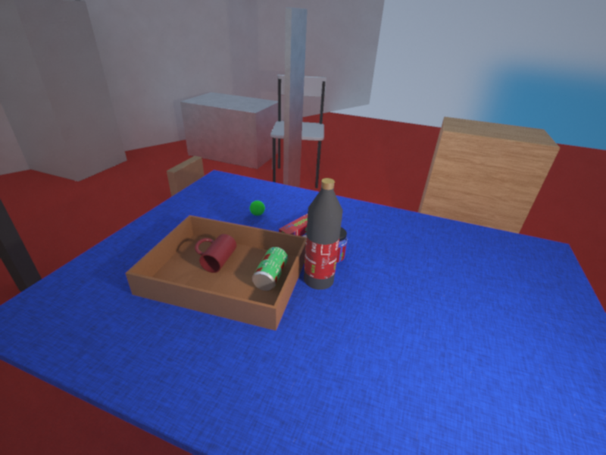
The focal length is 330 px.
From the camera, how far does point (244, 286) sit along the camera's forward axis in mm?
912

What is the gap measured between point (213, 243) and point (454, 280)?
28.19 inches

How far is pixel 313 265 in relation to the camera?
87.7cm

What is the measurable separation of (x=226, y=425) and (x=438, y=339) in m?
0.512

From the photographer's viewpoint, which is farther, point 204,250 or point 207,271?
point 204,250

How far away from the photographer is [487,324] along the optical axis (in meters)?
0.840

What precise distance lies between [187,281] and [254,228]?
251 mm

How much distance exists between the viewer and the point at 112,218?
2.381 m

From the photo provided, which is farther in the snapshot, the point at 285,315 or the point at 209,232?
the point at 209,232

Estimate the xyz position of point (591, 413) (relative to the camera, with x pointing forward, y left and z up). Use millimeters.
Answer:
(657, -575, -371)

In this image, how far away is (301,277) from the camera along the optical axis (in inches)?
37.61

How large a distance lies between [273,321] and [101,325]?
1.344 feet

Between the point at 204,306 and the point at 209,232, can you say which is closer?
the point at 204,306

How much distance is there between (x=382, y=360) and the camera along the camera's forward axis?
0.737 meters

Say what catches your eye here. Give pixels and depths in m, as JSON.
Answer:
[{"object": "can", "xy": [270, 268], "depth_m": 0.880}, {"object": "ball", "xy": [257, 208], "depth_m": 1.195}, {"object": "bottle", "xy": [323, 237], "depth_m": 0.821}, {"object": "mug", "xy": [217, 251], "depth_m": 0.934}]

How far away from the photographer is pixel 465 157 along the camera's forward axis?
5.238 ft

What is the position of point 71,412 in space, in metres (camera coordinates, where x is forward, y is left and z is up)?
(1.246, 0.876, -0.698)

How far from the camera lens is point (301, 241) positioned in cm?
100.2
